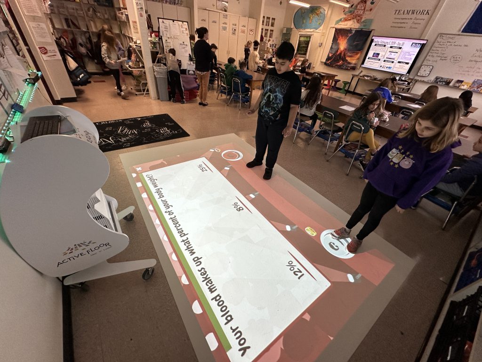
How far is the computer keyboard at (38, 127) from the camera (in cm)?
111.6
